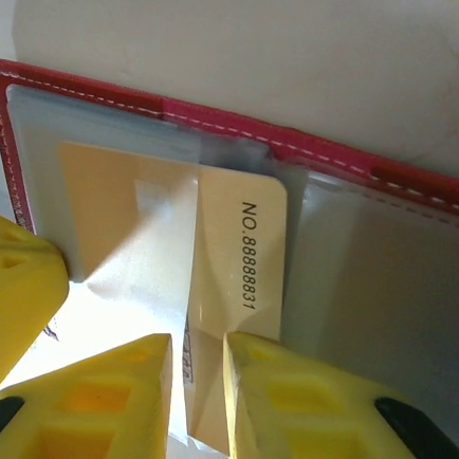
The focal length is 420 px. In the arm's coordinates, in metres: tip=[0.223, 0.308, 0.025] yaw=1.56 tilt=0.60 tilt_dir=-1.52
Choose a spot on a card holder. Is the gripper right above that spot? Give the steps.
Card holder: at (227, 122)
Spot straight below the gripper: (212, 338)
Offset right in the picture ≈ -0.002 m
Offset up in the picture ≈ 0.051 m
Picture right, in the arm's axes = (cos(yaw), sin(yaw)) = (cos(1.56), sin(1.56)) = (0.011, 1.000)
Picture up, in the arm's axes = (-sin(yaw), cos(yaw)) = (-1.000, 0.011)
Move = offset right × picture right + offset up × picture up = -0.002 × (0.011, 1.000) + 0.051 × (-1.000, 0.011) = (-0.051, -0.001) m
Goal = tip + move = (0.223, 0.308) + (-0.051, -0.001) = (0.172, 0.307) m
Distance to move = √((-0.051)² + (-0.001)²) = 0.051 m
Lined up (within 0.02 m)? 0.051 ≥ 0.02, so no
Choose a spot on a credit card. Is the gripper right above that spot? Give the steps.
Credit card: at (244, 258)
Spot straight below the gripper: (212, 338)
Offset right in the picture ≈ 0.007 m
Offset up in the picture ≈ 0.025 m
Picture right, in the arm's axes = (cos(yaw), sin(yaw)) = (cos(1.56), sin(1.56)) = (0.011, 1.000)
Picture up, in the arm's axes = (-sin(yaw), cos(yaw)) = (-1.000, 0.011)
Move = offset right × picture right + offset up × picture up = 0.007 × (0.011, 1.000) + 0.025 × (-1.000, 0.011) = (-0.025, 0.007) m
Goal = tip + move = (0.223, 0.308) + (-0.025, 0.007) = (0.198, 0.315) m
Distance to move = √((-0.025)² + 0.007²) = 0.026 m
Lined up (within 0.02 m)? 0.026 ≥ 0.02, so no
